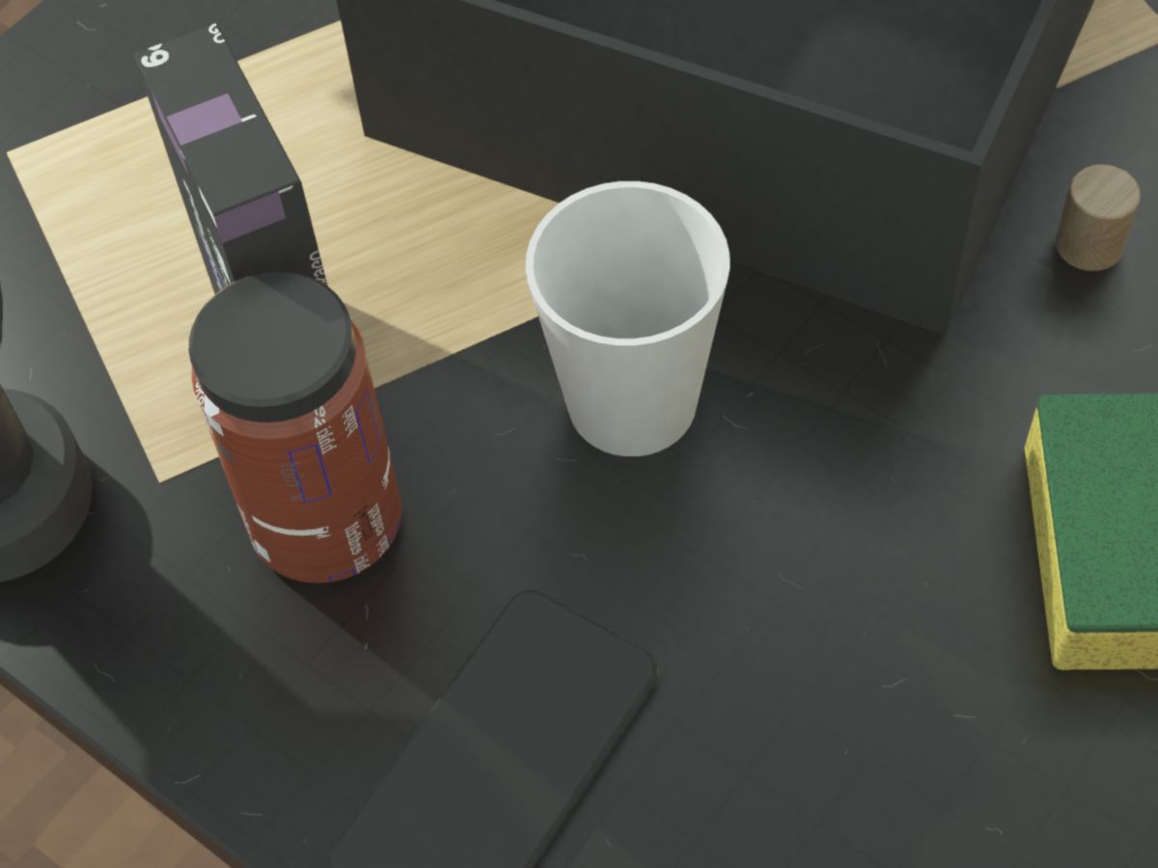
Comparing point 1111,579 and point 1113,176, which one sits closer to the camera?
point 1111,579

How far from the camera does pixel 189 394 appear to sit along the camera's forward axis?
0.89 meters

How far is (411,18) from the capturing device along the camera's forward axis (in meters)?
0.87

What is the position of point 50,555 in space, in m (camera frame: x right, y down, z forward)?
(-0.226, 0.052, 0.842)

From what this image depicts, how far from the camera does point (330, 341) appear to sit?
28.73 inches

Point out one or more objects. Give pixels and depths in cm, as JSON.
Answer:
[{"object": "cup", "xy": [629, 290], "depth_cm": 85.9}, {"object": "jar", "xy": [296, 424], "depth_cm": 73.2}]

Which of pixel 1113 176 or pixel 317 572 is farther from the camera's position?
pixel 1113 176

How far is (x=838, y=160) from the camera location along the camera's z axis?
82.4 cm

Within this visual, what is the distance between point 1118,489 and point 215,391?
14.30 inches

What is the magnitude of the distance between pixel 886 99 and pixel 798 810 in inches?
14.52

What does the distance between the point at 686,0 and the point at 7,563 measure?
1.442ft

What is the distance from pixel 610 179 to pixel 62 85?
29.5cm

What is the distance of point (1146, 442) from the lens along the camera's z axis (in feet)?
2.66

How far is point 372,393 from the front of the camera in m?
0.77

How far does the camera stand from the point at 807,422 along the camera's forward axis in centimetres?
87.0

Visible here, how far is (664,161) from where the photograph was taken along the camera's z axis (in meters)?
0.88

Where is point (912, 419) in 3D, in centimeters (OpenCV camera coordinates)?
(14.7, -0.7, 86.9)

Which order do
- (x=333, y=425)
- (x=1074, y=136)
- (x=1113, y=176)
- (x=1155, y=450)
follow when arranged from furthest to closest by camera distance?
(x=1074, y=136) → (x=1113, y=176) → (x=1155, y=450) → (x=333, y=425)
